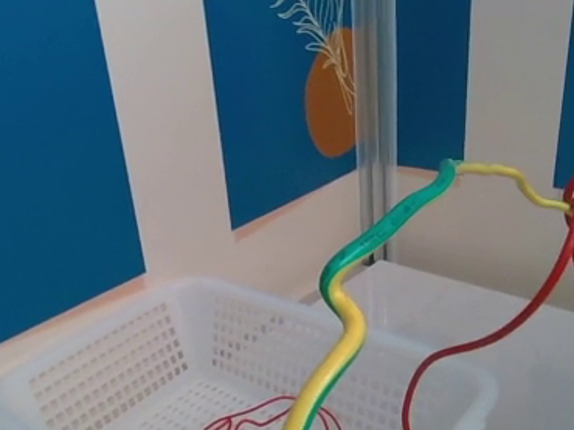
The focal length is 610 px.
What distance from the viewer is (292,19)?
28.31 inches

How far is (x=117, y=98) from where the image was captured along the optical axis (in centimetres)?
55.5

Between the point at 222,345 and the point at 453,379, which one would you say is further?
the point at 222,345

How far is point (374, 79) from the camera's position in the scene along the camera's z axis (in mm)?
830

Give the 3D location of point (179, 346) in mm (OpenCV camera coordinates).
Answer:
(-114, 139, 628)

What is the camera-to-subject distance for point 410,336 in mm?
701

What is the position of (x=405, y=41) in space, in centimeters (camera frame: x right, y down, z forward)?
(14.8, -21.9, 81.1)

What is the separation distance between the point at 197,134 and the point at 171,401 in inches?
10.85

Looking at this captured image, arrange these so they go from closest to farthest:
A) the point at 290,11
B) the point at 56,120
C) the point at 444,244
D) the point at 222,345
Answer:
1. the point at 56,120
2. the point at 222,345
3. the point at 290,11
4. the point at 444,244

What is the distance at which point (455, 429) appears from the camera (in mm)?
407

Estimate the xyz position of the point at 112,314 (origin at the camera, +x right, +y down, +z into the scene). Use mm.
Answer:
(-171, 97, 578)

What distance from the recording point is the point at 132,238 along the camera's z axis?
59.5cm

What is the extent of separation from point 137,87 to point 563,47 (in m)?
0.454

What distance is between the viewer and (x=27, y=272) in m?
0.512

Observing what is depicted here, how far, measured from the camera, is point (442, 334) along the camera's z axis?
696mm

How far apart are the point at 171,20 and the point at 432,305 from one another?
1.463ft

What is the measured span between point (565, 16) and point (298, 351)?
0.451 m

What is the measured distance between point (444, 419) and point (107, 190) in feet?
1.160

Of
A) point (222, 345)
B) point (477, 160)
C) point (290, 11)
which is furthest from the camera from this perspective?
point (477, 160)

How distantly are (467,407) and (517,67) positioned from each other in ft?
1.424

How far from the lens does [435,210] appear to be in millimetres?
859

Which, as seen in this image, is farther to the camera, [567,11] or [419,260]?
[419,260]
